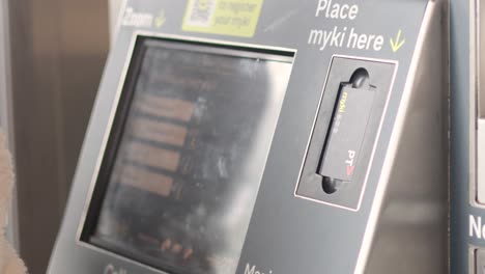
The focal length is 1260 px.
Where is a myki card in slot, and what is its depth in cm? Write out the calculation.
Position in the image: (346, 133)
Edge pixels: (335, 177), (359, 89)
Span in the image = √((359 − 335)² + (177 − 89)²) = 91 px
Actual span ≈ 8.2 cm
Distance = focal length × actual span / span in the image = 1260 × 8.2 / 91 = 113.5 cm
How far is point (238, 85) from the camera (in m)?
1.257
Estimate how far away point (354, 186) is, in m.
1.111
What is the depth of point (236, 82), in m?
1.260
